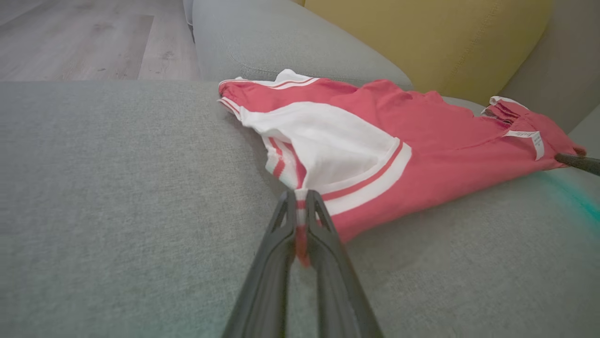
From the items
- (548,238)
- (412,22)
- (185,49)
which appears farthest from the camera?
(185,49)

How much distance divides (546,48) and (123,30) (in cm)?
200.4

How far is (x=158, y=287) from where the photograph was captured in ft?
0.36

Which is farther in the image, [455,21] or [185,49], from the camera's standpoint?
[185,49]

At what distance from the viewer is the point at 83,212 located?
0.13 metres

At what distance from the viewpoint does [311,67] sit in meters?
0.52

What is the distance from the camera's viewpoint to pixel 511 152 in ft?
0.88

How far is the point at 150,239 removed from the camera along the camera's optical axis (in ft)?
0.41

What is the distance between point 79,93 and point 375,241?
12.12 inches

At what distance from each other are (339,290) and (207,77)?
2.210 ft

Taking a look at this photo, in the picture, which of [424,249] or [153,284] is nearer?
[153,284]

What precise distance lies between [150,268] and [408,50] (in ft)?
2.89

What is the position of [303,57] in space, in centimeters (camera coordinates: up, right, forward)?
(27.9, 1.0, 52.5)

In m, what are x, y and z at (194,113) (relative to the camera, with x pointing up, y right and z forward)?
(0.064, -0.102, 0.222)

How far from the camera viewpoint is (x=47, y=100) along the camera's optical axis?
20.2 centimetres

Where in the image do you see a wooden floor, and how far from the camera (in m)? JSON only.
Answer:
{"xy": [70, 37], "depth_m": 1.126}

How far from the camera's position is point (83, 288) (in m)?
0.10

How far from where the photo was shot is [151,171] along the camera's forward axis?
158 mm
